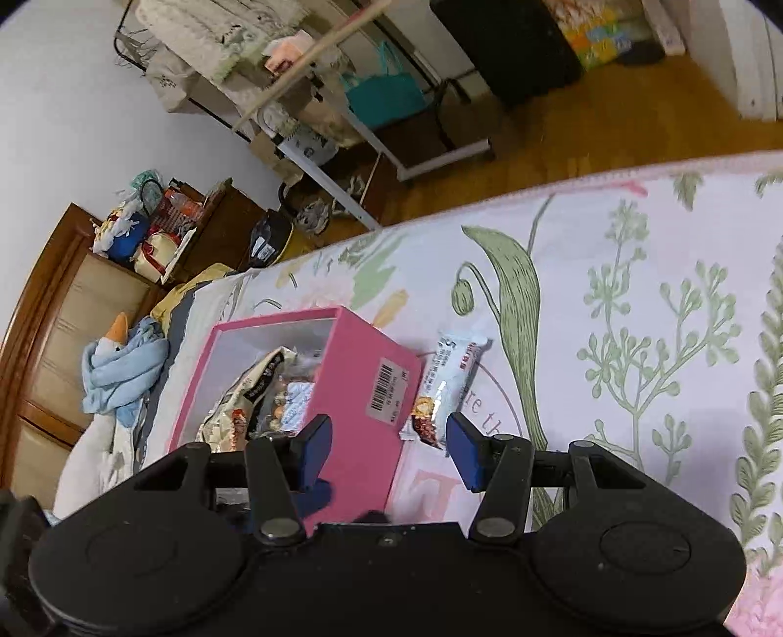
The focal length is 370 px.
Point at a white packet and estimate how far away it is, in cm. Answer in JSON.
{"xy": [441, 392], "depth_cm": 27.8}
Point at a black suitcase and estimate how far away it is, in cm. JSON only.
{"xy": [515, 43], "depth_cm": 88.2}
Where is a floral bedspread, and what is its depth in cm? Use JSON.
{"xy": [626, 299], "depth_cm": 22.4}
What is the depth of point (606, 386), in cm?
21.2
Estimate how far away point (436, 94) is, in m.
1.145
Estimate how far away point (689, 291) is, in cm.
18.9
